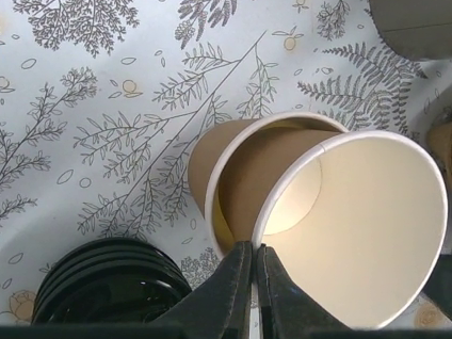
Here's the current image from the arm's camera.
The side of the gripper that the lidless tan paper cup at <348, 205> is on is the right.
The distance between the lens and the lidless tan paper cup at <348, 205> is 0.202 m.
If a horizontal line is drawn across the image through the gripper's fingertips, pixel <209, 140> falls above it.
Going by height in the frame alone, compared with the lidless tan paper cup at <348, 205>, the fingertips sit lower.
